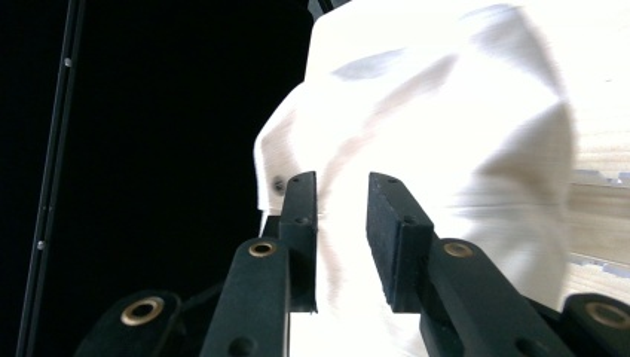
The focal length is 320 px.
**Question:** How much farther from the viewer is the spot at pixel (45, 177) than the spot at pixel (574, 281)? (in centimeters) A rough figure will do. Tell me briefly.
**Answer:** Approximately 63 cm.

**Question:** Relative to the camera, is the spot at pixel (511, 311) nearer than the spot at pixel (592, 231)? True or false?
**Answer:** True

**Question:** The spot at pixel (486, 290) vs the spot at pixel (176, 76): is the first one nearer the camera? True or false?
**Answer:** True

**Question:** Can you measure the spot at pixel (176, 76) to the spot at pixel (574, 281)? (in centimeters) A rough figure will do. Tell me briefly.
**Answer:** Approximately 119 cm.

